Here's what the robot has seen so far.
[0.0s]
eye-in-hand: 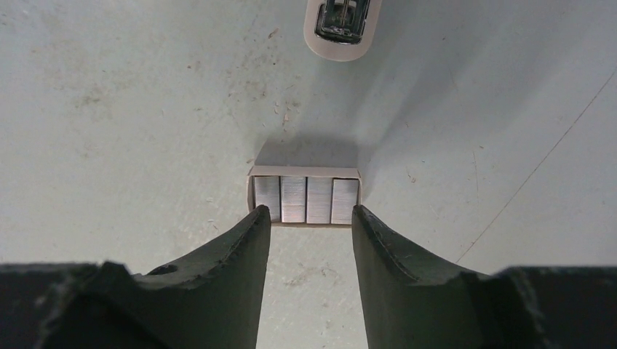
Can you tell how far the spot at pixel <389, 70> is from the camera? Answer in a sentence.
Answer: The spot at pixel <389, 70> has a depth from the camera of 14.5 centimetres.
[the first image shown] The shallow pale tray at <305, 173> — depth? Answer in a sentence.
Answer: As far as I can tell, the shallow pale tray at <305, 173> is 15.9 centimetres from the camera.
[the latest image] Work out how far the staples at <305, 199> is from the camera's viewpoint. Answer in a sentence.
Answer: The picture puts the staples at <305, 199> at a depth of 15.8 centimetres.
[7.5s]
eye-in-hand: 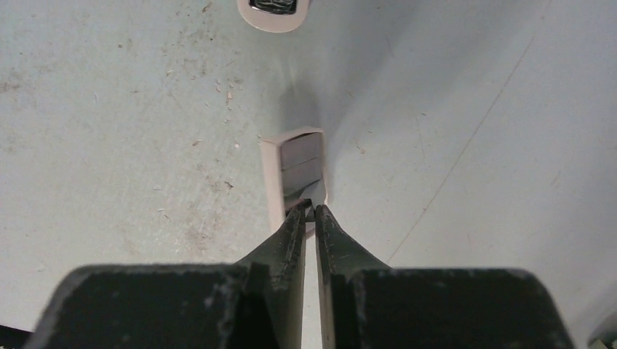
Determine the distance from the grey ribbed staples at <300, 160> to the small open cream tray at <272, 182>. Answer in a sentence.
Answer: Measured point to point, the grey ribbed staples at <300, 160> and the small open cream tray at <272, 182> are 1.8 centimetres apart.
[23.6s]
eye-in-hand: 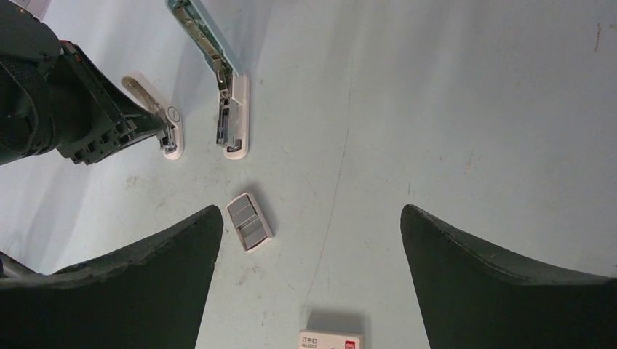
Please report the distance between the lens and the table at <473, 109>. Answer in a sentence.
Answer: In camera coordinates, the table at <473, 109> has a depth of 27.7 centimetres.
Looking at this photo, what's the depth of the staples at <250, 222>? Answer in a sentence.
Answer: The camera is separated from the staples at <250, 222> by 32.1 centimetres.
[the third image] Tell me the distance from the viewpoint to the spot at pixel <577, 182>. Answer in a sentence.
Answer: The camera is separated from the spot at pixel <577, 182> by 23.7 centimetres.
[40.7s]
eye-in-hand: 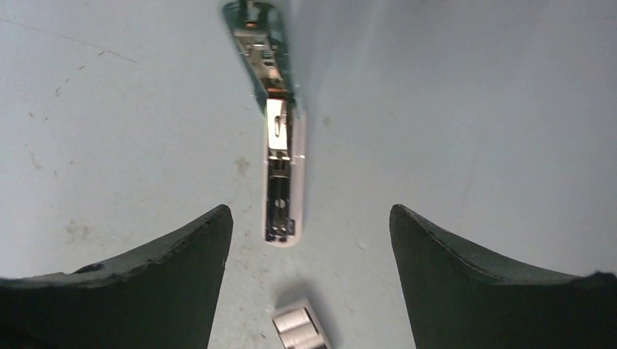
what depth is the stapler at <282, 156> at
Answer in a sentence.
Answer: The estimated depth of the stapler at <282, 156> from the camera is 20.4 centimetres.
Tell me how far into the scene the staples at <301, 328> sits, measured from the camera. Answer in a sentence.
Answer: The staples at <301, 328> lie at roughly 24.2 centimetres from the camera.
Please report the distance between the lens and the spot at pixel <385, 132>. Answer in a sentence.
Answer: The distance between the lens and the spot at pixel <385, 132> is 22.6 centimetres.
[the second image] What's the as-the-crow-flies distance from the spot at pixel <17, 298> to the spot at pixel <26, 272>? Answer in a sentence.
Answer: The vector from the spot at pixel <17, 298> to the spot at pixel <26, 272> has a length of 2.1 centimetres.
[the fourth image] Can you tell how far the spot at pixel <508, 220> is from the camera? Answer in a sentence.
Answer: The scene depth at the spot at pixel <508, 220> is 22.6 centimetres.
